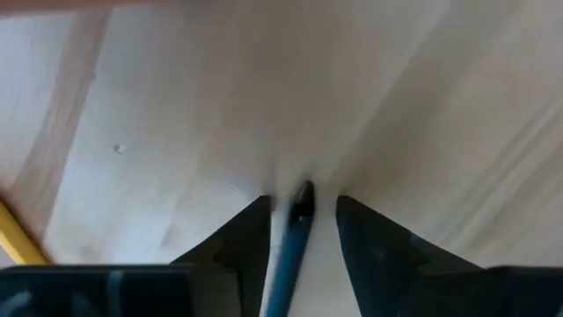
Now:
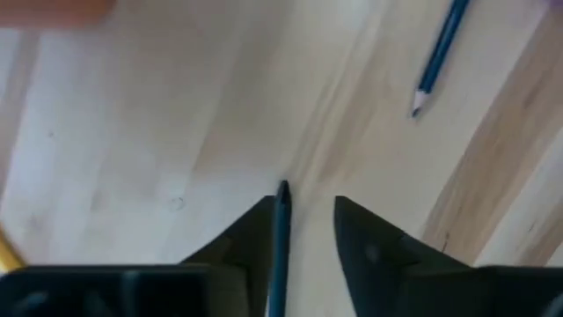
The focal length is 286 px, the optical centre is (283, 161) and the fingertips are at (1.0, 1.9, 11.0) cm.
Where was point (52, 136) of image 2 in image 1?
[118, 149]
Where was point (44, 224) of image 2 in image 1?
[101, 254]
